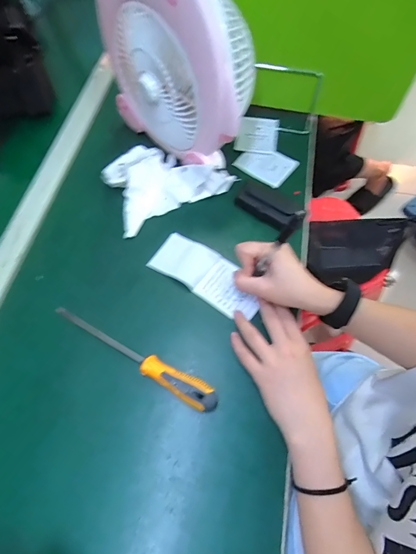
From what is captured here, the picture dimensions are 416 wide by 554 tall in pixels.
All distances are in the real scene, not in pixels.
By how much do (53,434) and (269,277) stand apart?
0.31 m

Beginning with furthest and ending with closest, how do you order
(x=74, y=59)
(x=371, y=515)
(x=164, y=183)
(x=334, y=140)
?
(x=74, y=59)
(x=334, y=140)
(x=164, y=183)
(x=371, y=515)

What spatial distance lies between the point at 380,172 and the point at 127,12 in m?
1.01

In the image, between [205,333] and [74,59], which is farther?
[74,59]

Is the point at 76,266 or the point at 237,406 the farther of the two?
the point at 76,266

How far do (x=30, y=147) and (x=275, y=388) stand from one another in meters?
0.58

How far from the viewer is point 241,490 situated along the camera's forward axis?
0.35 meters

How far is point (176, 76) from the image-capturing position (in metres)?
0.42

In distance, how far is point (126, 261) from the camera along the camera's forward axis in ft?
1.54

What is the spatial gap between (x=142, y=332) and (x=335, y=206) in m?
0.60

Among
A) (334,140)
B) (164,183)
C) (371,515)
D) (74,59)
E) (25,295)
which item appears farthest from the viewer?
(74,59)

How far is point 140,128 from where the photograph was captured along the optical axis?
0.57 meters

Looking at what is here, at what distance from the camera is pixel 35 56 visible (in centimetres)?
58.4

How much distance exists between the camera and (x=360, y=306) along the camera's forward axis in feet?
1.34

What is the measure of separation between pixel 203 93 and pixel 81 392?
39.2 cm

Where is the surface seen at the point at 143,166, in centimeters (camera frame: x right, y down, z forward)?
(-9.9, -17.1, 51.1)

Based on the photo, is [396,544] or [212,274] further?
[212,274]

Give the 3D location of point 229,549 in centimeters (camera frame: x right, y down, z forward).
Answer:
(2.2, 27.5, 33.5)

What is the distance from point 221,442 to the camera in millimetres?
370

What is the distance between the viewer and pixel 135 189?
51.1 centimetres

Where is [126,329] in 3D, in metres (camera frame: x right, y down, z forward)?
(-0.106, 0.069, 0.436)

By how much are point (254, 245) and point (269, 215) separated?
10.0 centimetres

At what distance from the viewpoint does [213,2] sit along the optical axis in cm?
33.5
